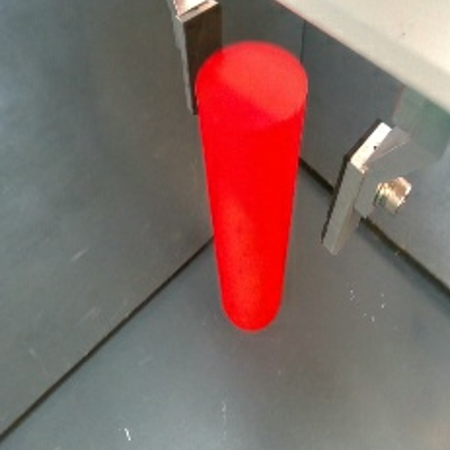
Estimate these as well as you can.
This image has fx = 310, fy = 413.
Question: Let me know whether the tall bright red cylinder exceeds 0.08 m in width.
Answer: No.

Question: Camera distance of the tall bright red cylinder in metres?
Answer: 0.130 m.

